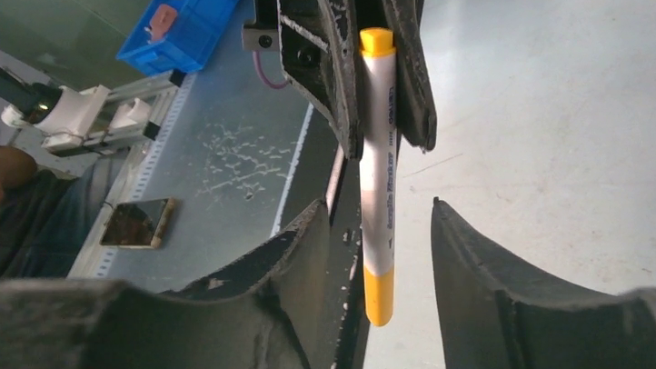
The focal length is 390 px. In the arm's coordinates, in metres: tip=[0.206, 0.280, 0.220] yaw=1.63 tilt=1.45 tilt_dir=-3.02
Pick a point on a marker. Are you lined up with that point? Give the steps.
Marker: at (376, 37)
Going straight down, the gripper lands at: (379, 207)
Gap right in the image: about 0.026 m
Gap up in the image: about 0.030 m
Image right, in the arm's axes = (cos(yaw), sin(yaw)) = (cos(1.63), sin(1.63)) = (-0.059, 0.998)
Image up, in the arm's axes = (-sin(yaw), cos(yaw)) = (-0.998, -0.059)
Move = gap right * image right + gap up * image up = 0.026 * (-0.059, 0.998) + 0.030 * (-0.998, -0.059) = (-0.031, 0.024) m
Target = tip + move = (0.206, 0.280) + (-0.031, 0.024) = (0.175, 0.304) m
Distance to move = sqrt((-0.031)^2 + 0.024^2) = 0.039 m
Lined up (within 0.02 m)? 0.039 >= 0.02, so no
